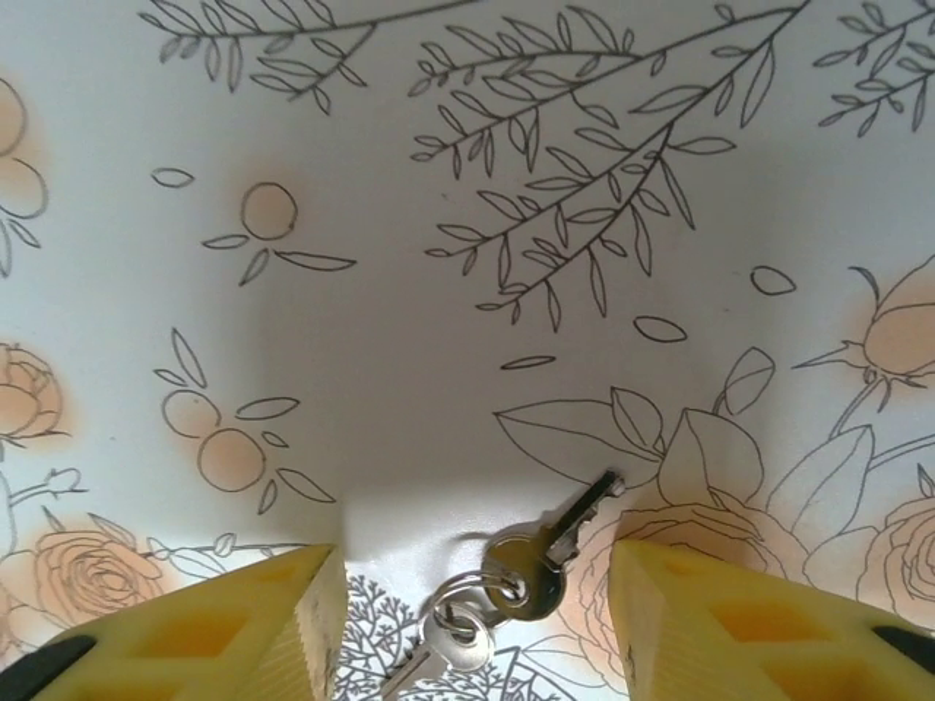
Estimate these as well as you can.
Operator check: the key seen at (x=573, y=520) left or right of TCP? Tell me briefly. Going by the photo, right.
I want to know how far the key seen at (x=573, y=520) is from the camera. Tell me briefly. That's 91 mm.
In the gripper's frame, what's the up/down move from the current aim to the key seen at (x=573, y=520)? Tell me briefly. Just 9 mm up.
